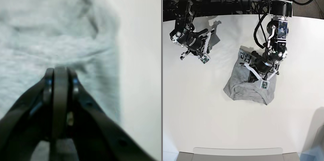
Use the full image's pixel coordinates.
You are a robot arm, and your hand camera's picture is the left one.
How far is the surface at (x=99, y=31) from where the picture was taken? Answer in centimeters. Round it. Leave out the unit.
26
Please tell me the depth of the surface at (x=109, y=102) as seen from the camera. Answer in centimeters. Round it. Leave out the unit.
22
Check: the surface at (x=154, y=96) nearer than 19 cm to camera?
No
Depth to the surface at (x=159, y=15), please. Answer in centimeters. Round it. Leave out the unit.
31
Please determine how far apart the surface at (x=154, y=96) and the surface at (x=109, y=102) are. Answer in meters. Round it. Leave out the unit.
0.08
